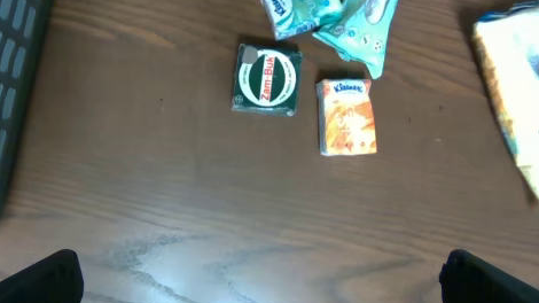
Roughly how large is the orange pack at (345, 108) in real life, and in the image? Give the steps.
Real size ≈ 7.2 cm
Edges: (344, 79), (348, 153)
Apparent size = sqrt((348 - 344)^2 + (153 - 79)^2) = 74 px
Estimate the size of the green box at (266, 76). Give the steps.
Real size ≈ 6.3 cm
Edges: (263, 112), (270, 48)
Apparent size = sqrt((270 - 263)^2 + (112 - 48)^2) = 64 px
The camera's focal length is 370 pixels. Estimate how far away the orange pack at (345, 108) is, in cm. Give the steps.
Distance from the camera = focal length * real size / apparent size = 370 * 7.2 / 74 = 36.0 cm
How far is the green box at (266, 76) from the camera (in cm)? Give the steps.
Distance from the camera = focal length * real size / apparent size = 370 * 6.3 / 64 = 36.4 cm
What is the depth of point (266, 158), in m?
0.380
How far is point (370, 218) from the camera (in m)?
0.386
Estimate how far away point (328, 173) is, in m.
0.385
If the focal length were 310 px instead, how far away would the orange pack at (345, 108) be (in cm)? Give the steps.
Distance from the camera = focal length * real size / apparent size = 310 * 7.2 / 74 = 30.2 cm
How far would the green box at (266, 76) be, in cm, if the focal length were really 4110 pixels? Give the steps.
Distance from the camera = focal length * real size / apparent size = 4110 * 6.3 / 64 = 404.6 cm
